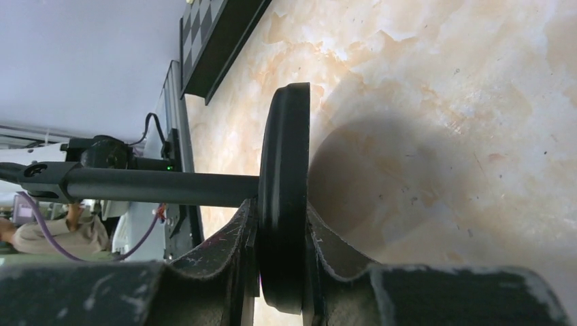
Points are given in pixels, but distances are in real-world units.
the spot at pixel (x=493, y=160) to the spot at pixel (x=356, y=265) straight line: 3 inches
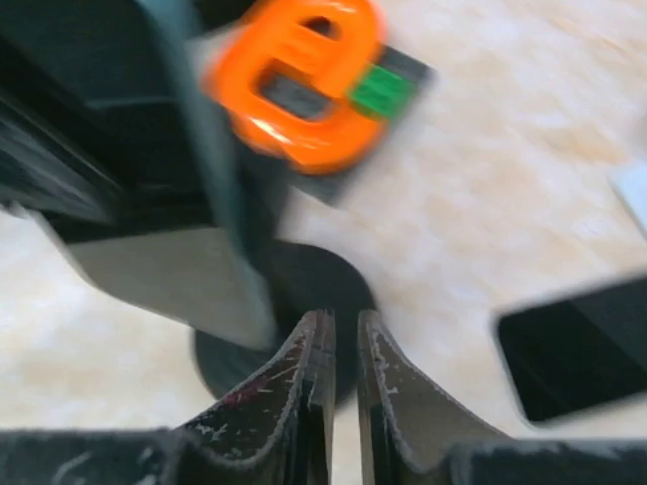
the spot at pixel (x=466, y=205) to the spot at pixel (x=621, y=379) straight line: 6 inches
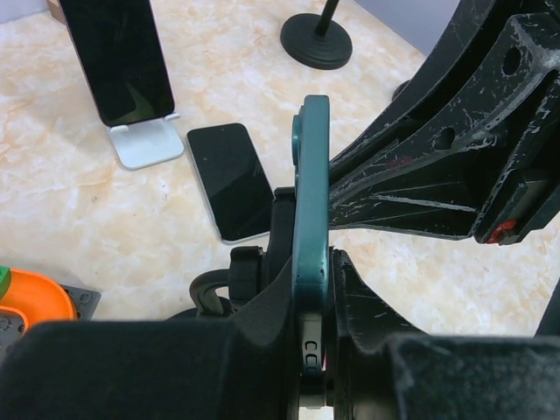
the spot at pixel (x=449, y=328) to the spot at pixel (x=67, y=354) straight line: 17 inches
